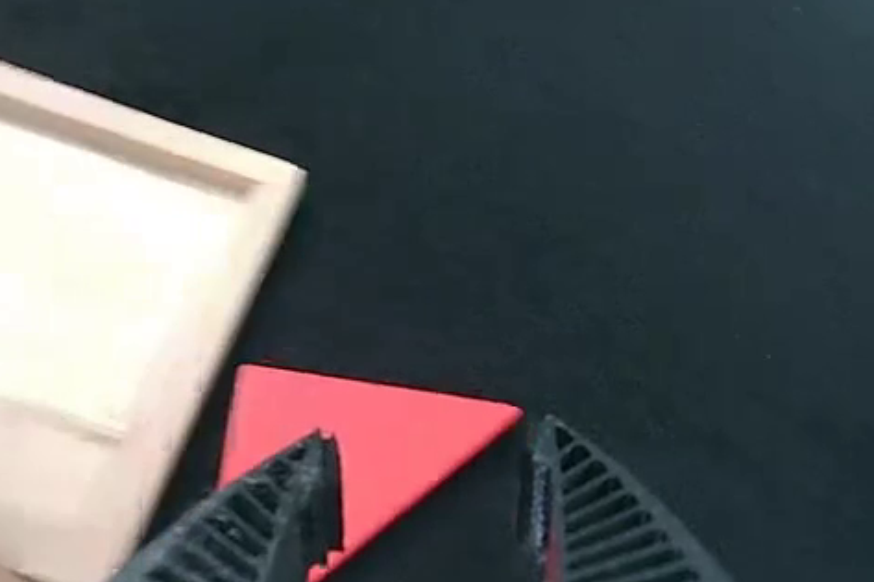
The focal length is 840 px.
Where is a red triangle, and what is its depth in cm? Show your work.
Pixel: (363, 446)
Opposite edges: (352, 557), (379, 384)
Apparent size = √((379 − 352)² + (557 − 384)²) = 175 px
Physical size ≈ 4.0 cm
Distance from the camera = focal length × physical size / apparent size = 840 × 4.0 / 175 = 19.2 cm
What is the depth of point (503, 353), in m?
0.219
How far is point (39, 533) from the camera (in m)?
0.165
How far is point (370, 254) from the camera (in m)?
0.225
